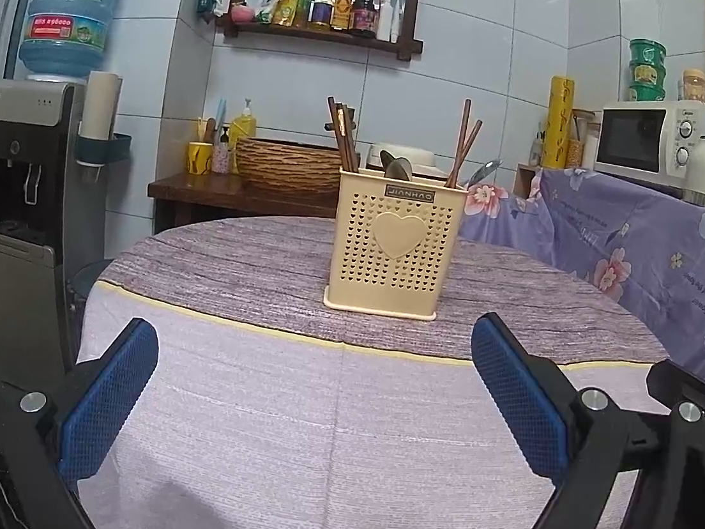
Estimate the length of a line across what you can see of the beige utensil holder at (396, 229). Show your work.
Physical span ≈ 13.0 cm
Edge pixels: (335, 236), (451, 253)
Span in the image = √((451 - 335)² + (253 - 236)²) = 117 px
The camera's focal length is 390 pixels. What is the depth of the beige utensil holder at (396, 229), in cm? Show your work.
Depth = focal length × physical span / span in the image = 390 × 13.0 / 117 = 43.3 cm
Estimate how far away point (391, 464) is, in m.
0.21
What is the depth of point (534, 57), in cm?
138.7
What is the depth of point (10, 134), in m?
0.76
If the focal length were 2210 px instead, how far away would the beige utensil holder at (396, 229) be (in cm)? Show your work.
Depth = focal length × physical span / span in the image = 2210 × 13.0 / 117 = 245.6 cm
